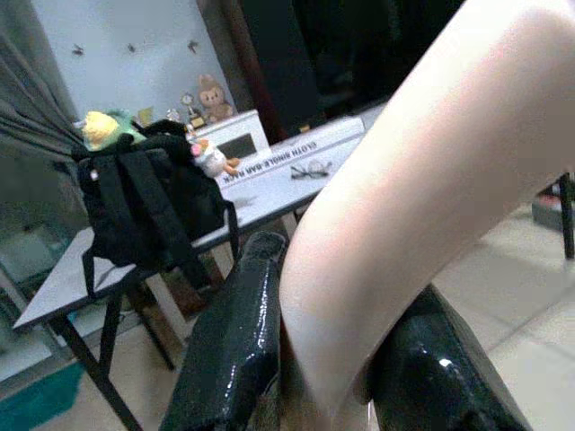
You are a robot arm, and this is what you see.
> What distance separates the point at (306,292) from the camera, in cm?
6.1 cm
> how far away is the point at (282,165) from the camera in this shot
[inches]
42.7 in
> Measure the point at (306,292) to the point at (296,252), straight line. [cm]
0.7 cm
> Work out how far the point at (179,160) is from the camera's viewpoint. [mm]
734 mm
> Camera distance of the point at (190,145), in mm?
760 mm
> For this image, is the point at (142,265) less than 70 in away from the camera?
Yes
